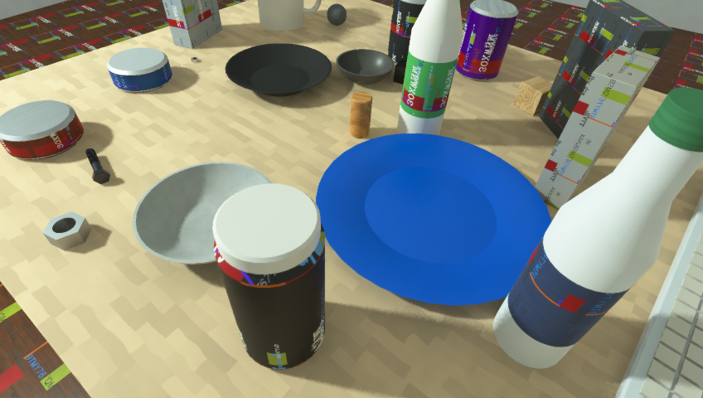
Report the depth value at the jar at x=273, y=272.
[1] 11.3 cm
[2] 5.6 cm
[3] 22.6 cm
[4] 45.4 cm
-> [3]
Is the camera closer to the plate at x=278, y=69 than to the nut at x=64, y=225?
[1] No
[2] Yes
-> [1]
Could you estimate how far the bowl at x=365, y=65 is from the camera?
[1] 45.4 cm
[2] 67.8 cm
[3] 30.4 cm
-> [2]
Does the surface at x=276, y=15 appear closer to the camera than the surface at x=307, y=196 in this picture?
[1] Yes
[2] No
-> [2]
The surface at x=210, y=184 closer than 100 cm to the lens?
[1] Yes
[2] No
-> [1]
What depth would a depth sensor at the camera report for the surface at x=140, y=100?
[1] 160.2 cm
[2] 58.3 cm
[3] 96.6 cm
-> [2]
Tell me: the surface at x=239, y=67 or the surface at x=535, y=189, which is nearer the camera?
[1] the surface at x=535, y=189
[2] the surface at x=239, y=67
-> [1]
What's the distance from my viewpoint to the surface at x=443, y=272?
[1] 19.8 cm
[2] 142.6 cm
[3] 73.9 cm
[4] 38.2 cm
-> [4]
